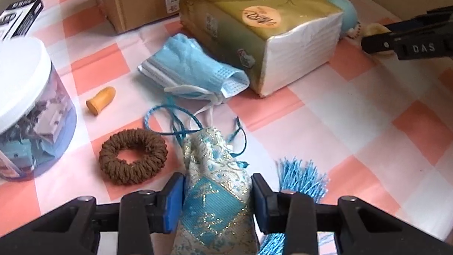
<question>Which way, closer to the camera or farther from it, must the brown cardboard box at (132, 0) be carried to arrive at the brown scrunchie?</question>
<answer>closer</answer>
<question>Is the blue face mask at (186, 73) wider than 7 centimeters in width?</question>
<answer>no</answer>
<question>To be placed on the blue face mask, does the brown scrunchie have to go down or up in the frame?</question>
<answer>up</answer>
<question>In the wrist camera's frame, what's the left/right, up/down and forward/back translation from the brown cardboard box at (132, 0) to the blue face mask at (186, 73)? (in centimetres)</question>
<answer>right 6.4 centimeters, down 8.5 centimeters, back 5.7 centimeters</answer>
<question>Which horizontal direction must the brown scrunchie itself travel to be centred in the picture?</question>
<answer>right</answer>
